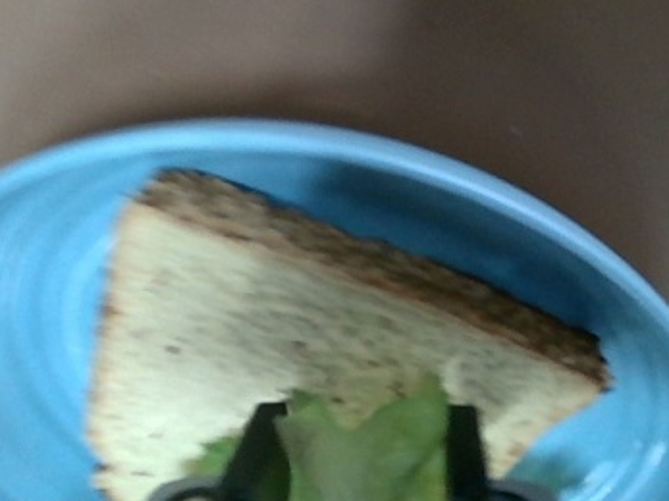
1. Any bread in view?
yes
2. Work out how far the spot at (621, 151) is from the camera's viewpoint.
5.5 inches
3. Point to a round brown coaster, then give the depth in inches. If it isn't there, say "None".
None
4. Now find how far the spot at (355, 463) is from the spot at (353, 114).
2.7 inches
